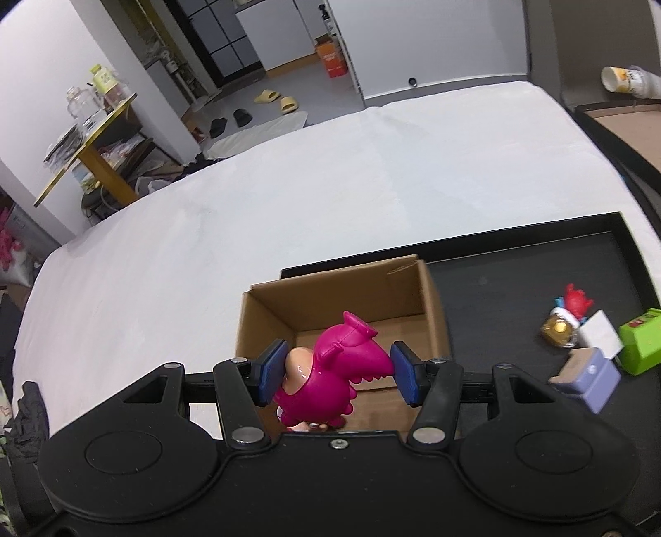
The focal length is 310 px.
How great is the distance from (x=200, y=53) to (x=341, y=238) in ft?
10.016

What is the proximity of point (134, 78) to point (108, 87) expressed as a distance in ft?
2.343

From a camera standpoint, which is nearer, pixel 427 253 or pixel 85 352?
pixel 427 253

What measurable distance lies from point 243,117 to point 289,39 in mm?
885

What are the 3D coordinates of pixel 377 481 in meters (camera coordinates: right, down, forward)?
(0.007, 0.036, 0.045)

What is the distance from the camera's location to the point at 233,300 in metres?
0.377

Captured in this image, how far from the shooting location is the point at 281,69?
2064 millimetres

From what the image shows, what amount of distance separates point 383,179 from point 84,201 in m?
1.559

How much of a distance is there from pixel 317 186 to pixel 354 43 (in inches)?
42.40

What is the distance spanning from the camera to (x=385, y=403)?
245 mm

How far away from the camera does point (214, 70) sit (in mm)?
2358

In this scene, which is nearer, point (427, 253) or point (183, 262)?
point (427, 253)

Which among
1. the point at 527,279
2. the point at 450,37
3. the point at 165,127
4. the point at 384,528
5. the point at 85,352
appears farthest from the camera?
the point at 165,127

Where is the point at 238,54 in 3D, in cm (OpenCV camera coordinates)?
(-95.7, -208.5, 225.7)

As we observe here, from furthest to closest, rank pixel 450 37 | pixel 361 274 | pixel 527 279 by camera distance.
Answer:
1. pixel 450 37
2. pixel 527 279
3. pixel 361 274

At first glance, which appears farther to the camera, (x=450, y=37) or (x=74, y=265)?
(x=450, y=37)

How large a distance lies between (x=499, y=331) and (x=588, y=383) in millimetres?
100

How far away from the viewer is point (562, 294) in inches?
9.45

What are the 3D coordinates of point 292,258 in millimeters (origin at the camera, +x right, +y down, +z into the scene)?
(-58, -20, 382)

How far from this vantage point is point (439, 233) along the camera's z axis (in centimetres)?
33.3

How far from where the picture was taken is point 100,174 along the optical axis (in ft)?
2.612

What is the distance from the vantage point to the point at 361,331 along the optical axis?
125mm

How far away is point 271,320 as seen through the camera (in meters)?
0.265
